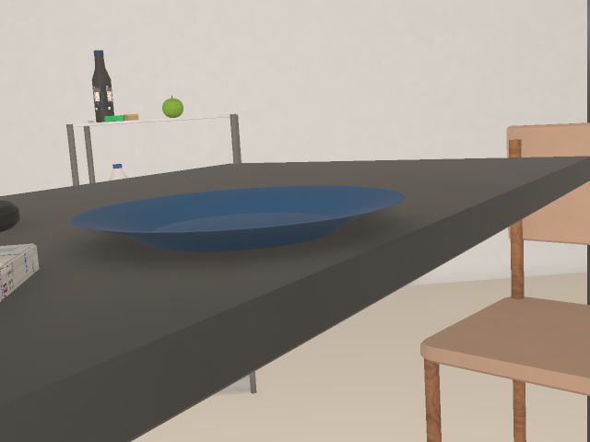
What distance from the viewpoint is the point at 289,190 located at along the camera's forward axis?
1.771ft

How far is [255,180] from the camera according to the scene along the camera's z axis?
32.57 inches

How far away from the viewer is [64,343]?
0.238 m

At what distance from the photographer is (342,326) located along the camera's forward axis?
2.980m

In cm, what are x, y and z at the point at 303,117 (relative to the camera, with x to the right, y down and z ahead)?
(4.3, -51.5, 345.1)

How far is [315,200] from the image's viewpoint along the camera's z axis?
510 millimetres

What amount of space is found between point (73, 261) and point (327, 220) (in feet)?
0.474

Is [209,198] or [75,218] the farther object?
[209,198]

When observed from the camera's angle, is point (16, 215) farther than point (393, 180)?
No

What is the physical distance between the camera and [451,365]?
1.268 m

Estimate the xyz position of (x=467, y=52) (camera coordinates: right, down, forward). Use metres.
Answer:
(0.858, -0.840, 3.448)

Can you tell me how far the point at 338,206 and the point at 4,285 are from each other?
23.8cm

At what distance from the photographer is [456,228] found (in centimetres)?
47.3

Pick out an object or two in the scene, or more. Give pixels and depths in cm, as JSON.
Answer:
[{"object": "plate", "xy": [239, 215], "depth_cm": 50.2}]

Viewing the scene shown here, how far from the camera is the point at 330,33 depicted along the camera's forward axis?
339.9cm

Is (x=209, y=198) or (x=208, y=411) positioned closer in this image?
(x=209, y=198)

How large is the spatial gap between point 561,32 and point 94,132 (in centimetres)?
236.6

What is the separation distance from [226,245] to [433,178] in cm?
39.5
